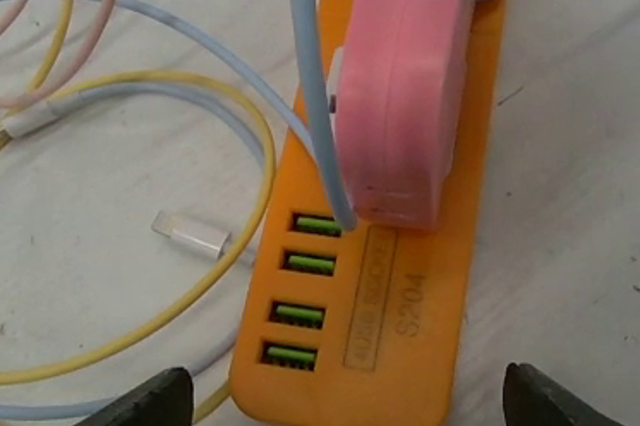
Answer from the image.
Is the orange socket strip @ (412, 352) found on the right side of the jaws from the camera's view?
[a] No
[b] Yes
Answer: b
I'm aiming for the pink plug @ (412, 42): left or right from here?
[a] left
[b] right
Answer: b
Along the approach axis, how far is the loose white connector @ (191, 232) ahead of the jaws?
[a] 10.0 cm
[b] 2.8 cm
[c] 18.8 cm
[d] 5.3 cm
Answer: d
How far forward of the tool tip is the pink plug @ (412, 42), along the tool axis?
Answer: 1.6 cm
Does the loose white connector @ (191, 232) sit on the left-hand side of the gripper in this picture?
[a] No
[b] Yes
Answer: b
